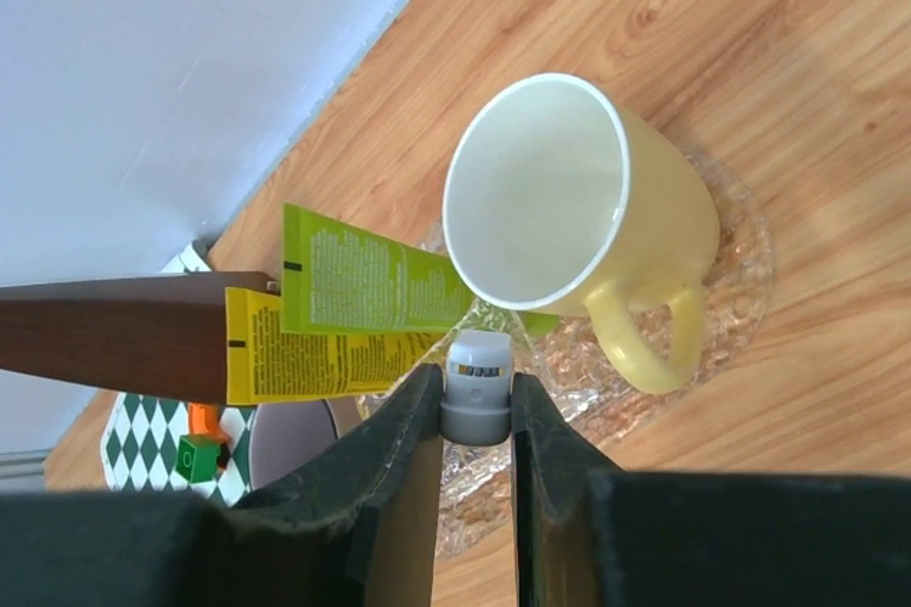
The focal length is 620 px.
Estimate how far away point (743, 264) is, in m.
0.265
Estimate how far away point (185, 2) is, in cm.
40.8
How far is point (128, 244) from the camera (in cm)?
59.3
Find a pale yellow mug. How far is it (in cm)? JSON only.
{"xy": [578, 213], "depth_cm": 28.1}
